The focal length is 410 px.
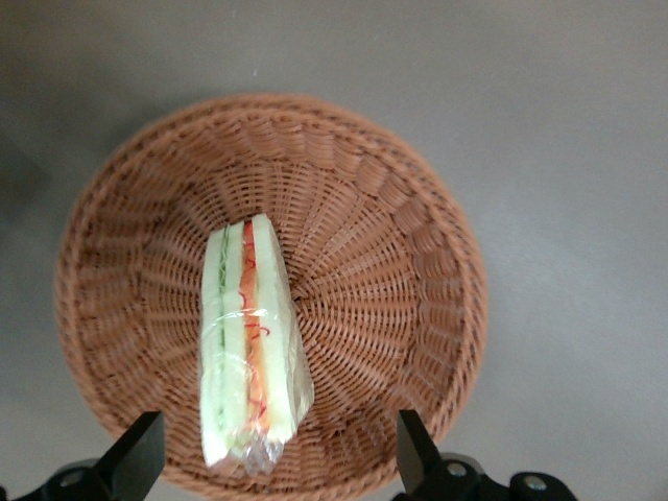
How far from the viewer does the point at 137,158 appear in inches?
10.06

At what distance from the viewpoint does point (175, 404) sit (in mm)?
325

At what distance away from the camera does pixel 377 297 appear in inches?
12.08

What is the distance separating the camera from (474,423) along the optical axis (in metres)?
0.34

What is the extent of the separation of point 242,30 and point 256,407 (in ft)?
0.85

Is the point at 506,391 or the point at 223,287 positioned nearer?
the point at 223,287

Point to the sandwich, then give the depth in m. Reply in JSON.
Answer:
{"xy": [252, 344], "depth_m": 0.230}

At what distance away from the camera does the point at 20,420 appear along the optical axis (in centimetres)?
35.4

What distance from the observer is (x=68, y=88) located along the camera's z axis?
305 millimetres

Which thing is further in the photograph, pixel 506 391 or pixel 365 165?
pixel 506 391

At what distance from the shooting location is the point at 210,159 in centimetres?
28.4

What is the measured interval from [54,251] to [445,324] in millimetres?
313

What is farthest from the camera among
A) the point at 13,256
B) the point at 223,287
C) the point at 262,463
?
the point at 13,256

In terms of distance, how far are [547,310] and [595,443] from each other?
12.5 cm

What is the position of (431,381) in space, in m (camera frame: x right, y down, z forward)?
(0.069, 0.091, 0.293)

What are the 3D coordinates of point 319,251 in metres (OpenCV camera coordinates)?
(-0.013, -0.003, 0.304)

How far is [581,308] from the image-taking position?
0.32 metres

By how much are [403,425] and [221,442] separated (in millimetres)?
117
